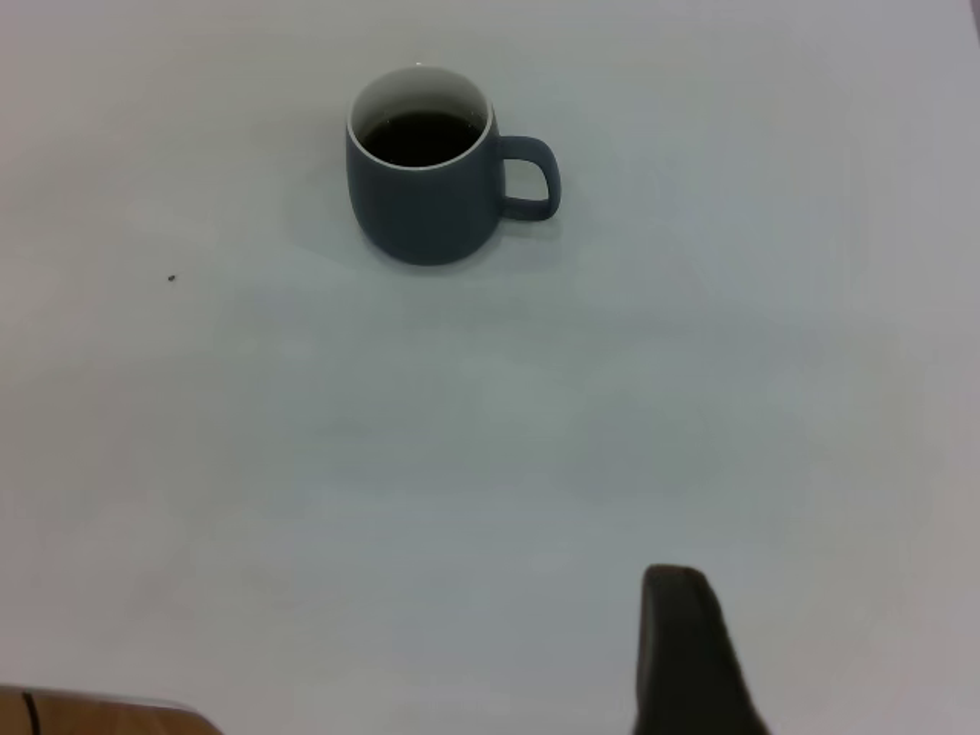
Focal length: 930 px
- the cup at [431, 213] aperture needed: 9.9cm
- the coffee at [414, 138] distance to camera: 58.6cm
